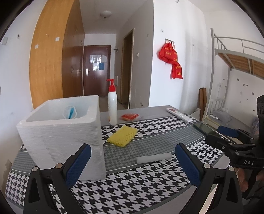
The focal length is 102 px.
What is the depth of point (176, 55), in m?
1.269
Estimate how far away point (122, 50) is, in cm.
243.0
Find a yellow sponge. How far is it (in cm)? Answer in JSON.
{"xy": [122, 136], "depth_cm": 35.7}
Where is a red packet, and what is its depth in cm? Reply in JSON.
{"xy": [130, 117], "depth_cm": 48.6}
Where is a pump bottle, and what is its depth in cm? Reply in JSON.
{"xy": [112, 105], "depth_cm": 40.6}
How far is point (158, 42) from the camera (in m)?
1.206
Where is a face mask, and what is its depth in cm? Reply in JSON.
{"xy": [70, 112], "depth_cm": 23.1}
